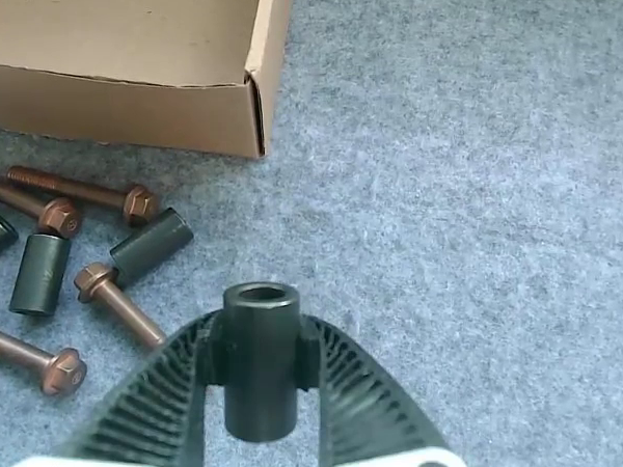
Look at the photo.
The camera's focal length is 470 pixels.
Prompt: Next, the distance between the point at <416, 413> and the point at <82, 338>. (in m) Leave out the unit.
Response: 0.176

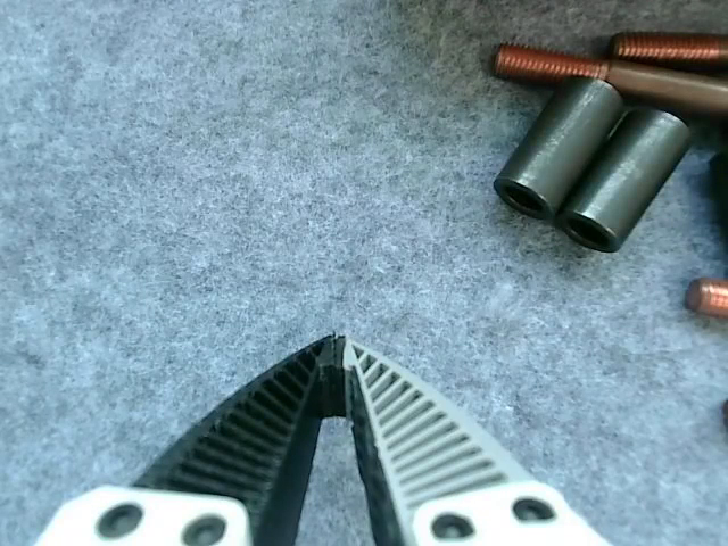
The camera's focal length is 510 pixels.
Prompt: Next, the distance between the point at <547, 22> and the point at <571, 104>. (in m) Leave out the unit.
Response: 0.034

